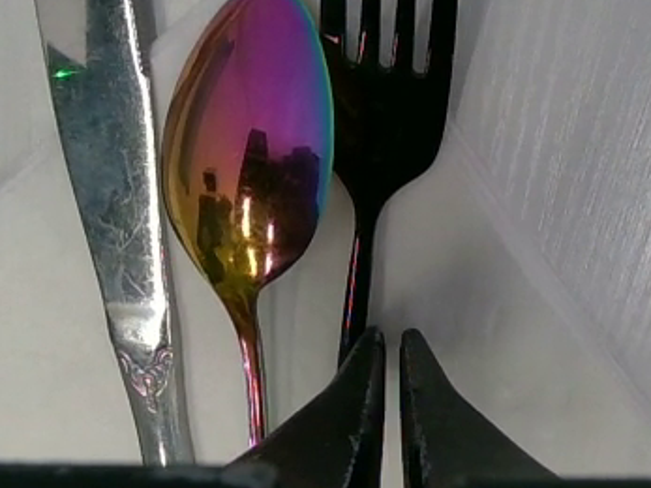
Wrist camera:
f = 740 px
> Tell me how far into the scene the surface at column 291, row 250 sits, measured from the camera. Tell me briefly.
It's about 13.1 cm away.
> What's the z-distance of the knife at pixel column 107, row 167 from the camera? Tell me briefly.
Somewhere near 14.7 cm.
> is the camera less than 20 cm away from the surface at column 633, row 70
yes
